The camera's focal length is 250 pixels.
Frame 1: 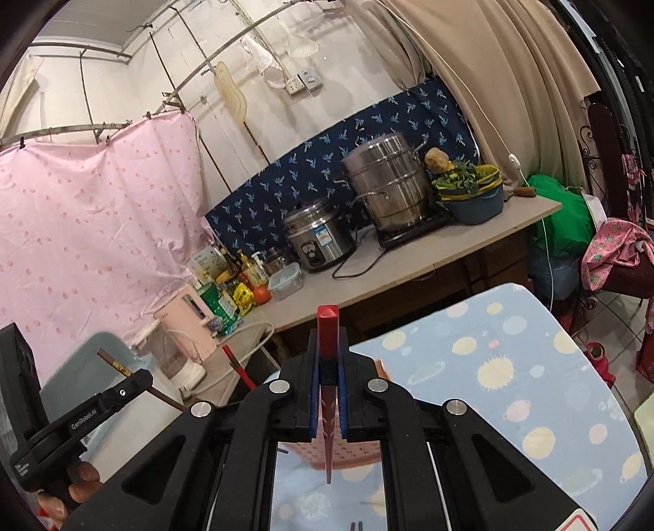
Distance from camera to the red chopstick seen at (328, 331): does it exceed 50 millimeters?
yes
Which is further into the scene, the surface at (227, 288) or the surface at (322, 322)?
the surface at (227, 288)
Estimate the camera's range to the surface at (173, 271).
1010 millimeters
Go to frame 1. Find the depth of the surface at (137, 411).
366 millimeters
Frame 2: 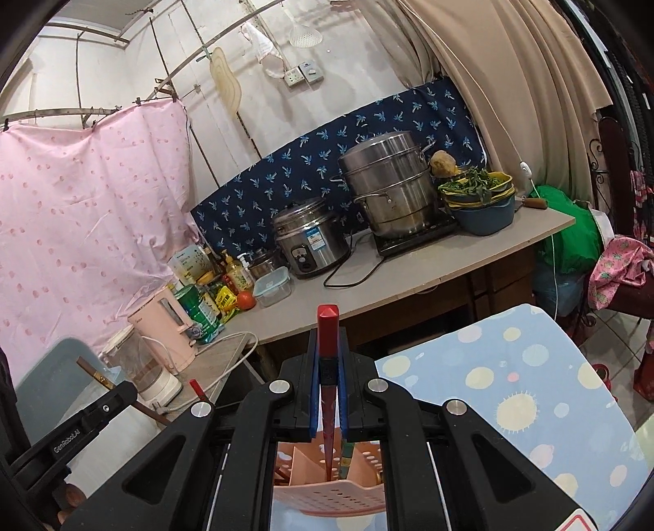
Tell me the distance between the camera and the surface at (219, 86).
846 millimeters
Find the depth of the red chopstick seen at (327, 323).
93 millimeters
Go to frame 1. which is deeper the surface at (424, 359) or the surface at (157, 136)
the surface at (157, 136)
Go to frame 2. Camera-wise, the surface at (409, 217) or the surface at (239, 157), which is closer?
the surface at (409, 217)
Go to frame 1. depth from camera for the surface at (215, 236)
1360 millimeters
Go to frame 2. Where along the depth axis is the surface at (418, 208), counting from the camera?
739 millimeters
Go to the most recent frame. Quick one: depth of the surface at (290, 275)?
1092 millimeters
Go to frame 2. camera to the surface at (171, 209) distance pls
1013 millimeters
